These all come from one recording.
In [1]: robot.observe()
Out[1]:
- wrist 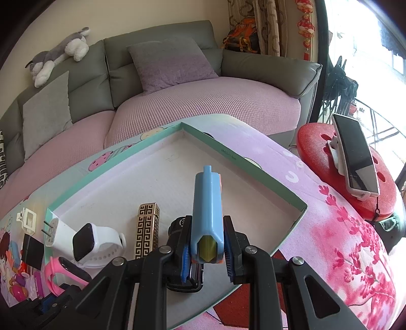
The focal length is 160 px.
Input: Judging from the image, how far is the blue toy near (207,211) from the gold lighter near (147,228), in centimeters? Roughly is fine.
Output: About 8 cm.
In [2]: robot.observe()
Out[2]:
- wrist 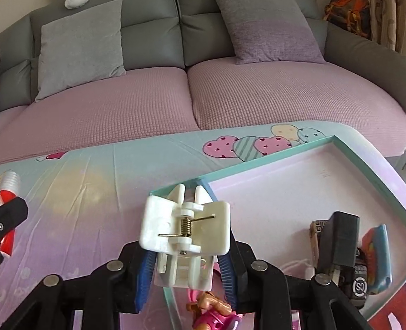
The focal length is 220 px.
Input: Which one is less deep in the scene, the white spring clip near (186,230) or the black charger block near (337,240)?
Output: The white spring clip.
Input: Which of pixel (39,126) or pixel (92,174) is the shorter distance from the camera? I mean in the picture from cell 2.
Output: Pixel (92,174).
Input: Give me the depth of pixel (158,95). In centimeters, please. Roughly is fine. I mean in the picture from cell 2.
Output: About 55 cm.
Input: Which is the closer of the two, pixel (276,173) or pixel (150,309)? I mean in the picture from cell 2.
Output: Pixel (150,309).
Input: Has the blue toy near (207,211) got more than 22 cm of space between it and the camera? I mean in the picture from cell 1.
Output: No.
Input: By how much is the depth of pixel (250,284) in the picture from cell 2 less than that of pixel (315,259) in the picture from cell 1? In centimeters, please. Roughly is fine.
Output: 4 cm.
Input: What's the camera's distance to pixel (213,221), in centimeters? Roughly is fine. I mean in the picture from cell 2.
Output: About 8 cm.
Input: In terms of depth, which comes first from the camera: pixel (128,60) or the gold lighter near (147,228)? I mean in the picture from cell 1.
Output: The gold lighter near (147,228).
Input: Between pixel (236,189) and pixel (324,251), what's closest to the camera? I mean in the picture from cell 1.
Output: Pixel (324,251).
